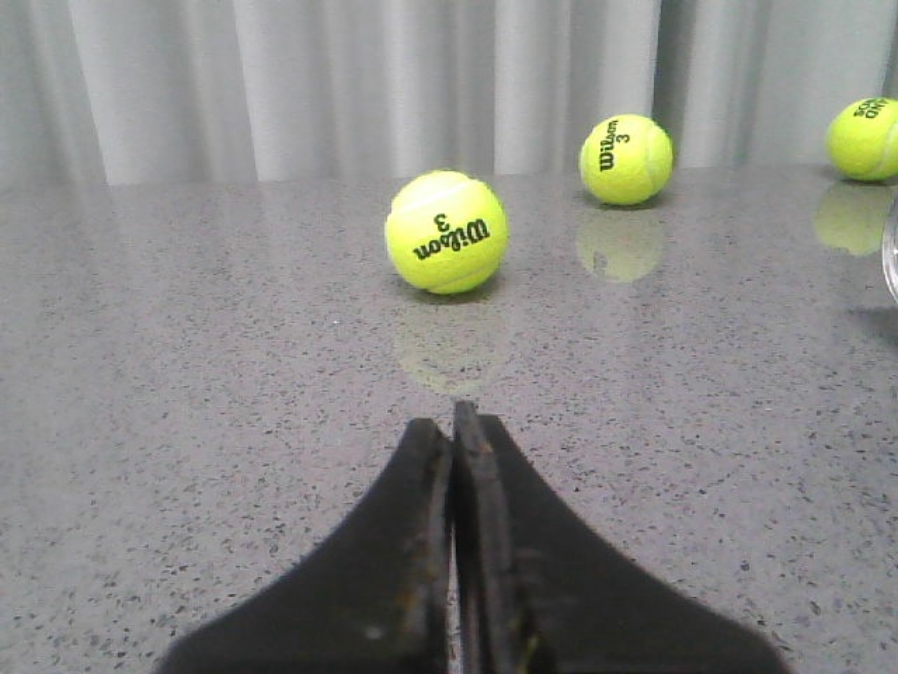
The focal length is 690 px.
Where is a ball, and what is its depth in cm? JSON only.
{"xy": [627, 150], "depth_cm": 50.0}
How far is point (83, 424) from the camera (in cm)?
28.5
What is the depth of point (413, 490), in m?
0.092
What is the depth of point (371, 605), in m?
0.065
